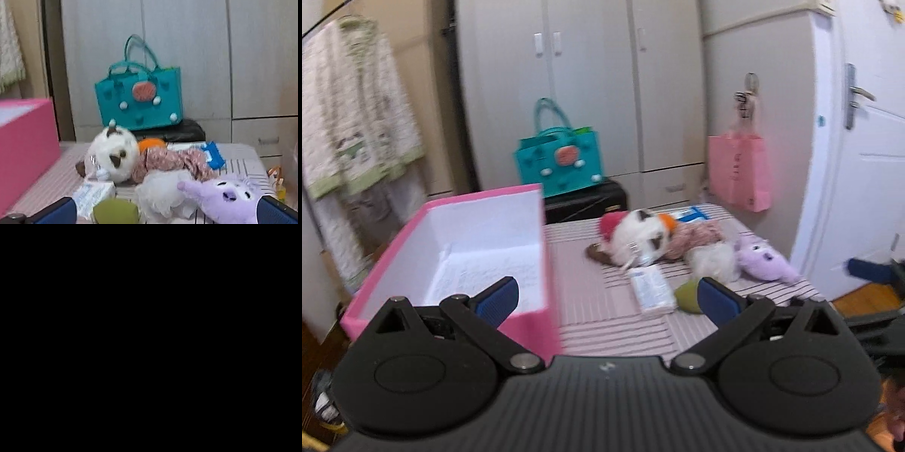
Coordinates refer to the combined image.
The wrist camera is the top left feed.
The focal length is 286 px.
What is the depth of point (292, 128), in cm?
123.9
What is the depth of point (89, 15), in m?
1.11
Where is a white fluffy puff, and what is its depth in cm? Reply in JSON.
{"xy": [164, 196], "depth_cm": 29.8}
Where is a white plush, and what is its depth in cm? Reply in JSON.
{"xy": [115, 156], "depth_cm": 37.3}
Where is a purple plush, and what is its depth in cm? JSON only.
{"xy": [227, 202], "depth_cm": 28.5}
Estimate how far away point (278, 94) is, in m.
1.19
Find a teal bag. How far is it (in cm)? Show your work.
Pixel: (138, 97)
Endpoints: (95, 84), (180, 80)
Span in the image = √((180 - 95)² + (84 - 80)²) = 85 px
Real span ≈ 31.2 cm
Distance = focal length × real span / span in the image = 286 × 31.2 / 85 = 105.0 cm
